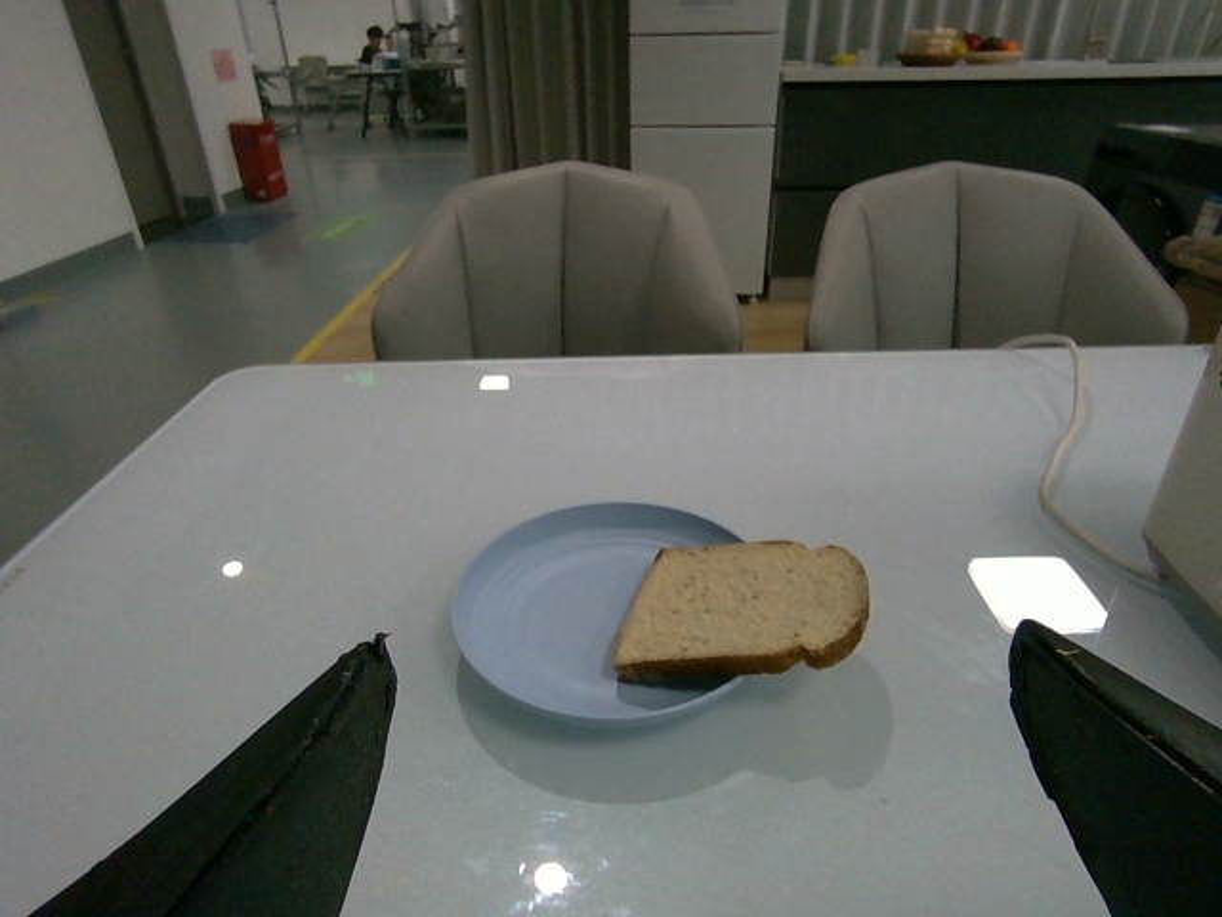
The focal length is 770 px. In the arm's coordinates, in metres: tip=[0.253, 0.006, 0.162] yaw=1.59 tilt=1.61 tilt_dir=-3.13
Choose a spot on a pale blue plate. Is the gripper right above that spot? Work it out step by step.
Pale blue plate: at (545, 610)
Spot straight below the gripper: below the image
Offset right in the image ≈ -0.040 m
Offset up in the image ≈ 0.307 m
Image right, in the arm's axes = (cos(yaw), sin(yaw)) = (cos(1.59), sin(1.59)) = (-0.019, 1.000)
Image up, in the arm's axes = (-sin(yaw), cos(yaw)) = (-1.000, -0.019)
Move = offset right × image right + offset up × image up = -0.040 × (-0.019, 1.000) + 0.307 × (-1.000, -0.019) = (-0.306, -0.046) m
New position = tip + move = (0.253, 0.006) + (-0.306, -0.046) = (-0.053, -0.040) m
Length of the move = √((-0.306)² + (-0.046)²) = 0.309 m
Lined up (within 0.02 m)? 0.309 ≥ 0.02, so no
